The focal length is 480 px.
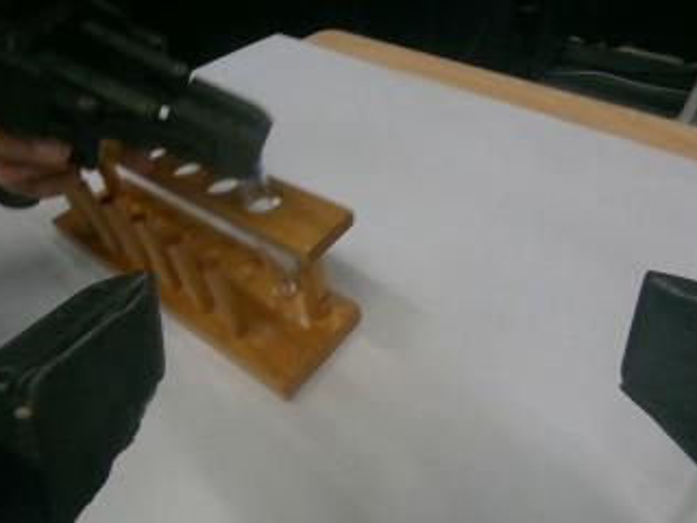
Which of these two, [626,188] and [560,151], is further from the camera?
[560,151]

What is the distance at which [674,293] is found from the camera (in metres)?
0.074

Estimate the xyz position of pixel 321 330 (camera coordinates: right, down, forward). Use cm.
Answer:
(-1.5, 3.8, 26.6)

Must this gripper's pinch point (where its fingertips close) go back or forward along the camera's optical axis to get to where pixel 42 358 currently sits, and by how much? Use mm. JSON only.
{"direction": "back", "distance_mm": 55}

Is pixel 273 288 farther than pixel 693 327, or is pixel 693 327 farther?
pixel 273 288

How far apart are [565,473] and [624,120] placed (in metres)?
0.386

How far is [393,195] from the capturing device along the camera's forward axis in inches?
14.74

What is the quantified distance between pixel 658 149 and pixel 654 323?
40.0 cm

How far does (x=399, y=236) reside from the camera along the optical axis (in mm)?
340

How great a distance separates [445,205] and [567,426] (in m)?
0.181

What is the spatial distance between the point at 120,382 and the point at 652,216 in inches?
14.64

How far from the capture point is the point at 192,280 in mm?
260

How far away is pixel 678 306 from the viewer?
7.3cm

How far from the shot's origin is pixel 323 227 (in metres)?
0.220

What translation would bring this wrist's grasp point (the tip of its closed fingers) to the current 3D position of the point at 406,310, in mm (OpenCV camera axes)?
(28, 24, 180)

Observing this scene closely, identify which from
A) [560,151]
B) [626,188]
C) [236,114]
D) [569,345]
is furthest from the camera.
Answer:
[560,151]

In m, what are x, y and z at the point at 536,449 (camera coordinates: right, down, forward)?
(0.090, 0.090, 0.227)

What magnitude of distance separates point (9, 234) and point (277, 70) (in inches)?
13.05

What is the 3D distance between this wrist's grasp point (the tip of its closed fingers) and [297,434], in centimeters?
15.3

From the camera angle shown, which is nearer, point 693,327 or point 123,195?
point 693,327

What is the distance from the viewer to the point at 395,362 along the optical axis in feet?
0.872

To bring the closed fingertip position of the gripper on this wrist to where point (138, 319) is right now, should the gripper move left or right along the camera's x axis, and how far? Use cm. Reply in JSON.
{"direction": "left", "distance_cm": 4.1}

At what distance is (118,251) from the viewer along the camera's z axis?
32.0 cm

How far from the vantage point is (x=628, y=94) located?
168.8 cm

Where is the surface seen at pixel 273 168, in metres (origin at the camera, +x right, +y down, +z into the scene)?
(-0.065, -0.080, 0.410)

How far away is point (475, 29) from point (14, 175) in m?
1.523

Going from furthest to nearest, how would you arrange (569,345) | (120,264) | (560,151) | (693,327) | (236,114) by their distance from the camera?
(560,151) > (120,264) > (569,345) > (236,114) > (693,327)
